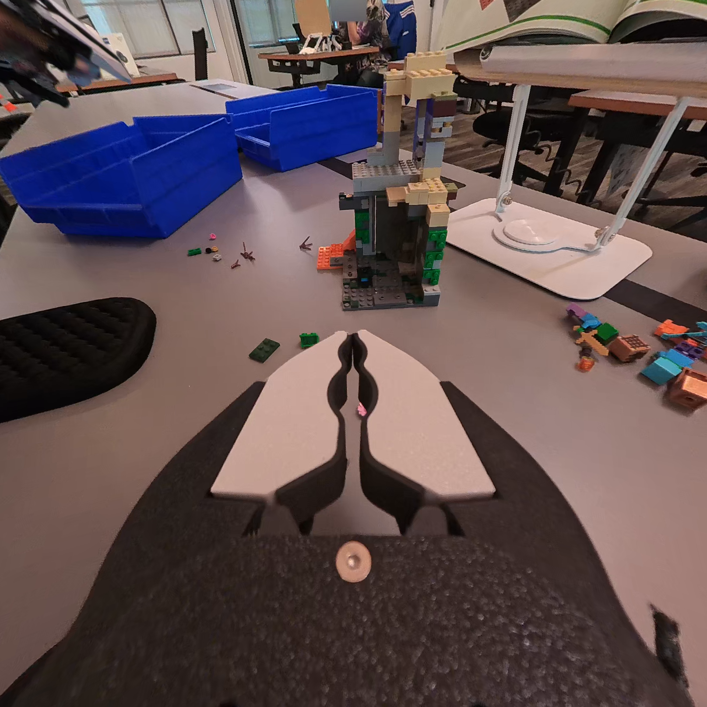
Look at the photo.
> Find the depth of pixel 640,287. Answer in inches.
Close to 11.9 inches.
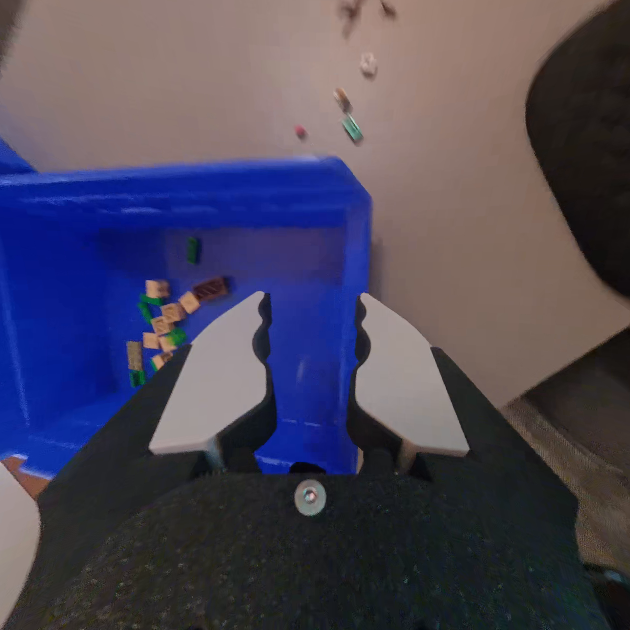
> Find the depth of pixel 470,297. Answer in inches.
Close to 8.2 inches.
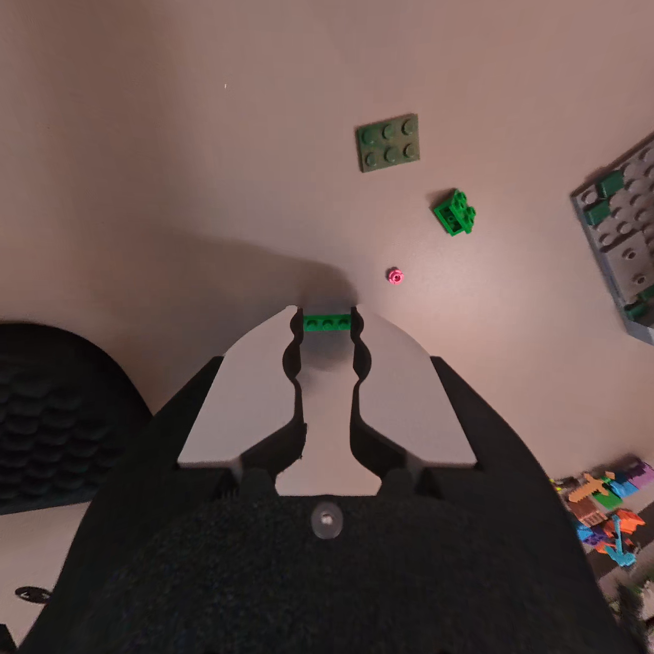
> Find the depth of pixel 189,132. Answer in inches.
Close to 4.4 inches.
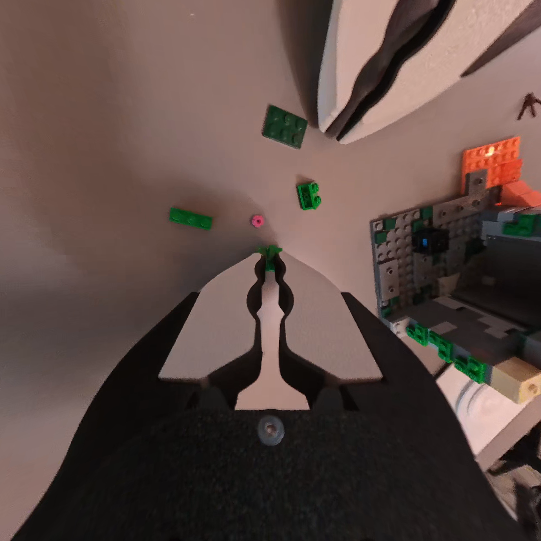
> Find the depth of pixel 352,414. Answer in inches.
Close to 2.1 inches.
